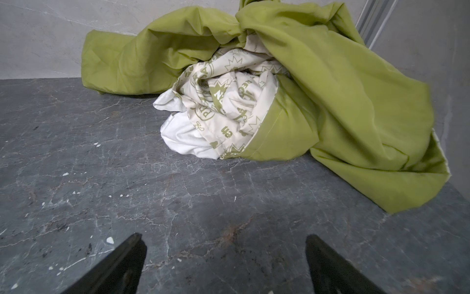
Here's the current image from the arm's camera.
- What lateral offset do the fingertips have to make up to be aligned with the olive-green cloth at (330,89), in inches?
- The left/right gap between the gripper fingers and the olive-green cloth at (330,89) measures 3.9 inches to the right.
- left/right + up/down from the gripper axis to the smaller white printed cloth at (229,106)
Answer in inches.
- The in-plane displacement from the gripper axis to the smaller white printed cloth at (229,106) amounts to 0.3 inches to the right and 1.6 inches up.
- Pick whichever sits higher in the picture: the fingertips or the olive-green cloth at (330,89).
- The olive-green cloth at (330,89) is higher in the picture.
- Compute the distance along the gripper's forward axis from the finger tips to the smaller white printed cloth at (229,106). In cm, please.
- Depth-wise, along the approach, the smaller white printed cloth at (229,106) lies in front of the fingers by 12.5 centimetres.
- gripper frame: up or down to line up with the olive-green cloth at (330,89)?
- In gripper coordinates, the vertical direction toward the olive-green cloth at (330,89) is up.
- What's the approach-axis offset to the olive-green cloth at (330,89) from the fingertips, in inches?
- The along-axis distance from the fingertips to the olive-green cloth at (330,89) works out to 3.7 inches.
